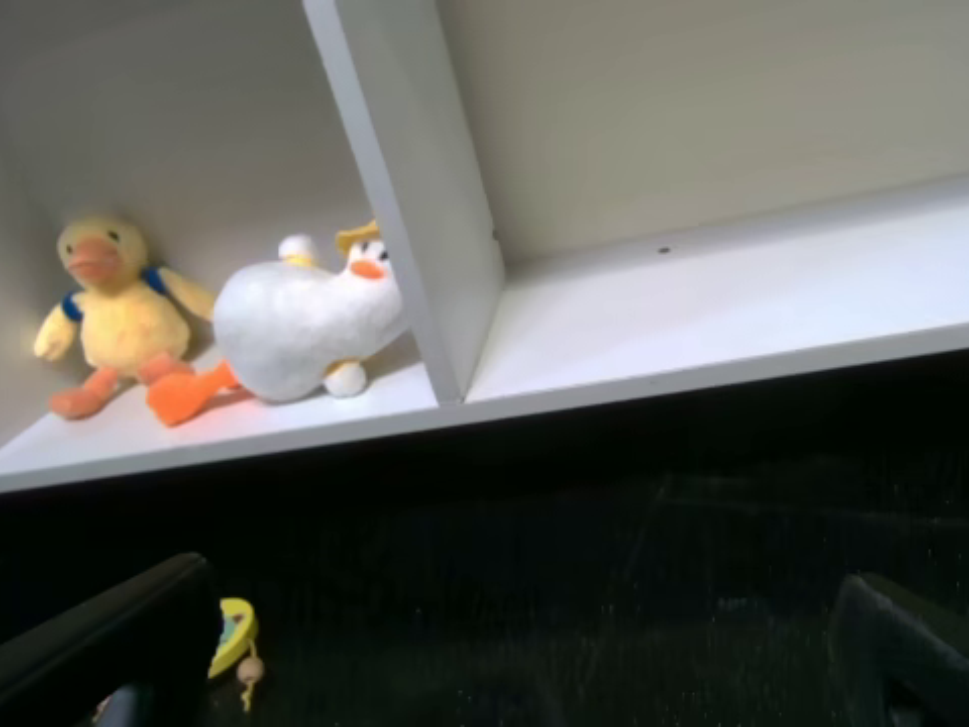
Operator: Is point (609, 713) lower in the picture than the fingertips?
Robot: Yes
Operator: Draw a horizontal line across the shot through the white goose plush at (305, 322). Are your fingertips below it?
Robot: Yes
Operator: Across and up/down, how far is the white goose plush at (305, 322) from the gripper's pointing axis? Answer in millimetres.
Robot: Left by 122 millimetres, down by 66 millimetres
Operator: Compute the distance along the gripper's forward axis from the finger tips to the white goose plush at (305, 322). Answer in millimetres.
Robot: 236 millimetres
